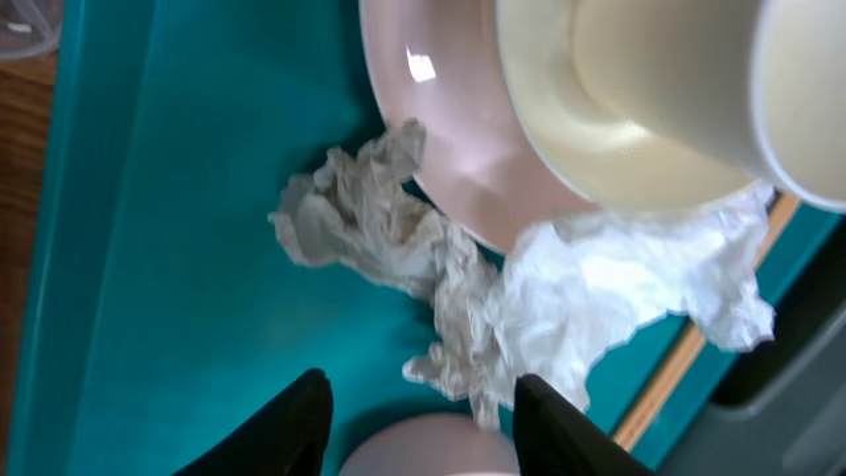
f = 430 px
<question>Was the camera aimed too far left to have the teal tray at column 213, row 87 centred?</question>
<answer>No.</answer>
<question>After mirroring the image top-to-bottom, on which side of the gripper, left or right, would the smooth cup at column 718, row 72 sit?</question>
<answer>Right.</answer>
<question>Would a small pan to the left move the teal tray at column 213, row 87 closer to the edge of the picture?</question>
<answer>No.</answer>
